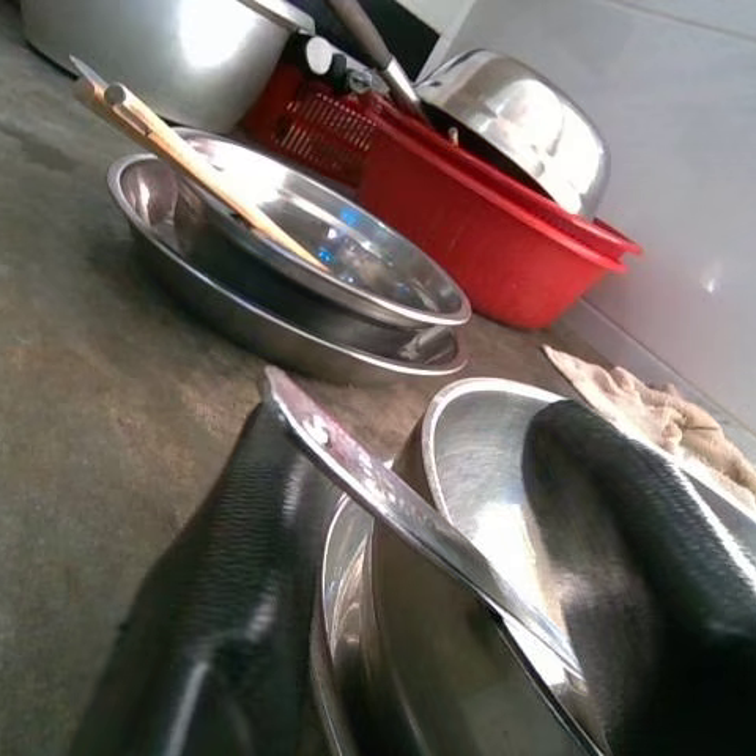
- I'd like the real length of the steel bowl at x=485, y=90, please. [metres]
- 0.174 m
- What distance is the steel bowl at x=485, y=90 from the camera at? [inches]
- 20.9 in
